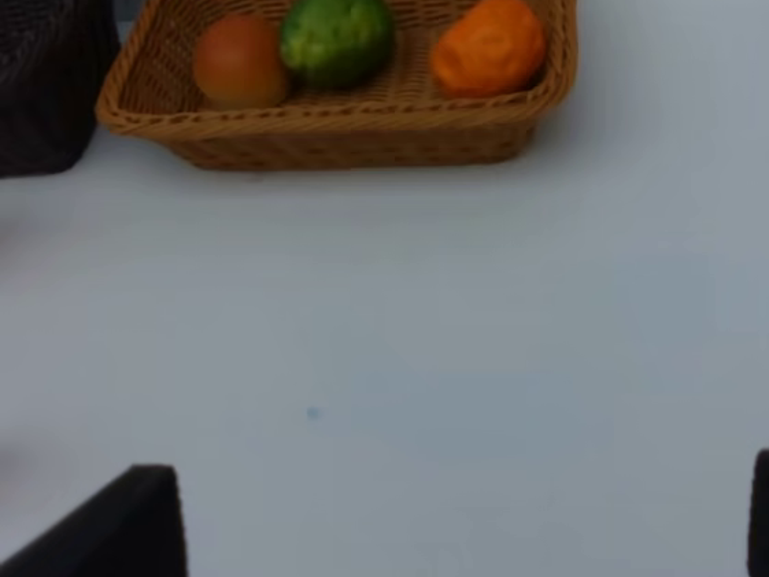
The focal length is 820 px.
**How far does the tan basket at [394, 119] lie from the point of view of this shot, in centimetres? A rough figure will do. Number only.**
48

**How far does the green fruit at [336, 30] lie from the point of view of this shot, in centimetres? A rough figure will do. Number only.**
55

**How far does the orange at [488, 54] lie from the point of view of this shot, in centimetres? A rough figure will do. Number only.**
50

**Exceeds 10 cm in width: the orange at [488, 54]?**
No.

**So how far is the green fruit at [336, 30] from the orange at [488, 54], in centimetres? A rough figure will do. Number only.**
12

